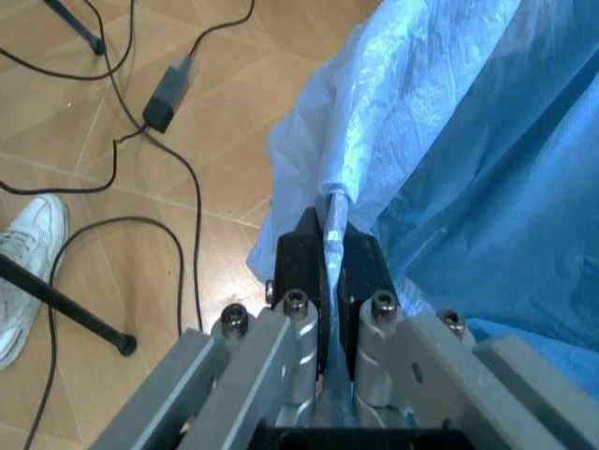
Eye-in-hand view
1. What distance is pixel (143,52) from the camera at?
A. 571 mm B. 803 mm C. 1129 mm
B
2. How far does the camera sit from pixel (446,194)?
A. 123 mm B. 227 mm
B
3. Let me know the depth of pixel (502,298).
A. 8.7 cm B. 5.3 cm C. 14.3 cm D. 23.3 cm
D
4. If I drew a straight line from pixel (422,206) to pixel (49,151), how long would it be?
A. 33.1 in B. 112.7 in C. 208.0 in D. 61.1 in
A
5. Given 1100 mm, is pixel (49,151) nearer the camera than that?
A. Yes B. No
A
